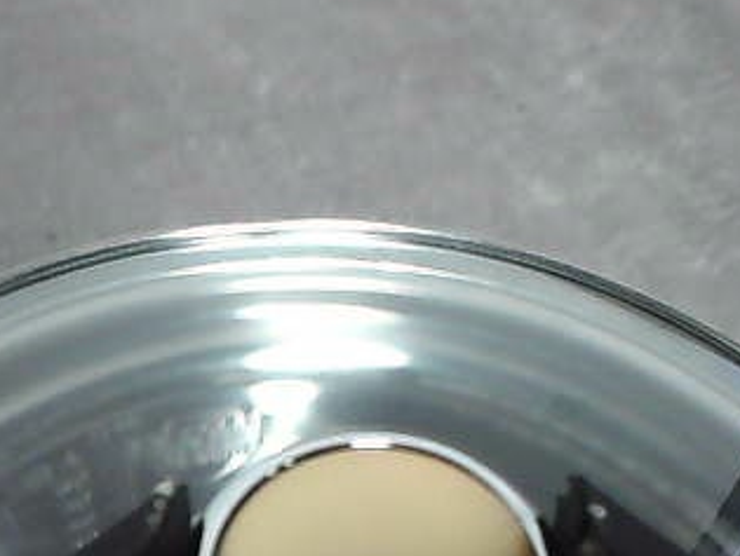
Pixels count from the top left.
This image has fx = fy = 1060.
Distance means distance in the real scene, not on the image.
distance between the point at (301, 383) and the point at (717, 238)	30.3 cm
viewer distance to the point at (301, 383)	19.9 cm
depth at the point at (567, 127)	49.1 cm
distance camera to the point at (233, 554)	11.1 cm
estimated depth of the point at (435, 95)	49.9 cm
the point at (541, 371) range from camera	19.6 cm
